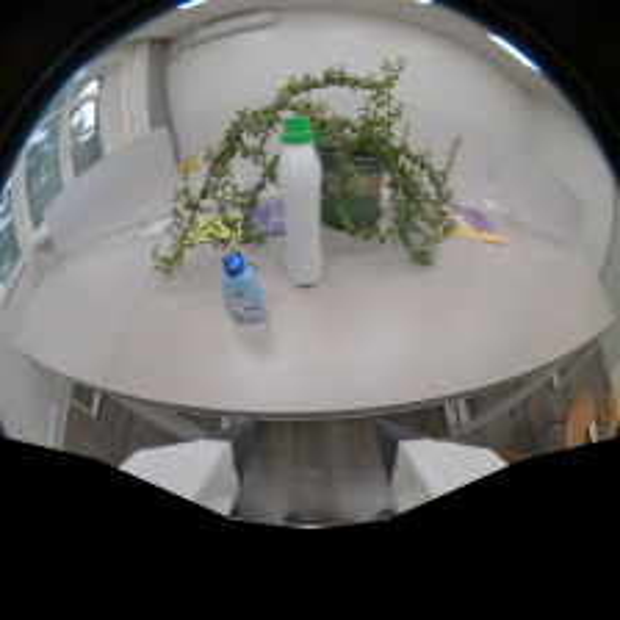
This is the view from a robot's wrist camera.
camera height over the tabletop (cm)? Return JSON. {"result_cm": 27.3}
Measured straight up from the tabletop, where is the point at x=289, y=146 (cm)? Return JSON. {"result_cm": 21.8}
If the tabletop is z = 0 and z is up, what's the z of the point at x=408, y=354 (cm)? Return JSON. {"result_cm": 0.0}
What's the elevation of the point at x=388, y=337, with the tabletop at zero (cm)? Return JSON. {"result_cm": 0.0}
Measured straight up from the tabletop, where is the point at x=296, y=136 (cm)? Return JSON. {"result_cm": 23.1}
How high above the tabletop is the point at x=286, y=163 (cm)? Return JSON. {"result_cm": 19.8}
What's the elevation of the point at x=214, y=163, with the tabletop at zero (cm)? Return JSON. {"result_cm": 18.5}
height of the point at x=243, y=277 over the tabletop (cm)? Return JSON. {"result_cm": 8.8}
